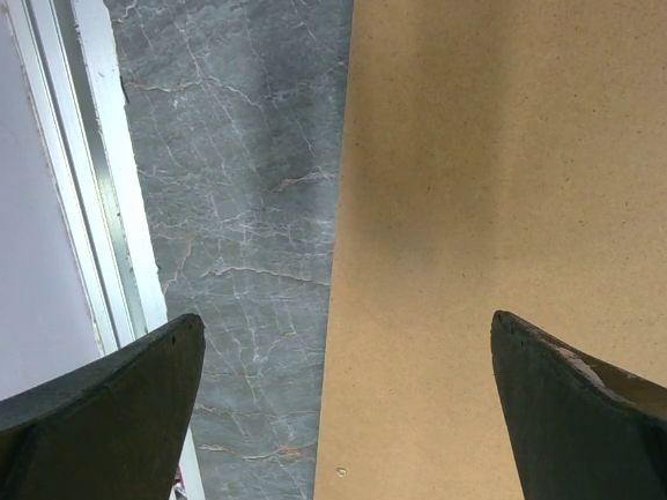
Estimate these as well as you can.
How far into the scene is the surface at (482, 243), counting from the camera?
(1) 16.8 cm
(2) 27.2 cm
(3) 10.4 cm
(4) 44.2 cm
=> 1
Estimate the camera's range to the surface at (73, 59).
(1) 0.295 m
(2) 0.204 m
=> 2
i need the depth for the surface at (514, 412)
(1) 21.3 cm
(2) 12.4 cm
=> 2
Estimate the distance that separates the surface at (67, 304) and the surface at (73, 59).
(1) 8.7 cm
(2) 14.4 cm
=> 2
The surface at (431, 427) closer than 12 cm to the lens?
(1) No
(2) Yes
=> 1
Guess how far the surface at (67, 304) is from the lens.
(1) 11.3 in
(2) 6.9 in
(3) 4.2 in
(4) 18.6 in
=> 1
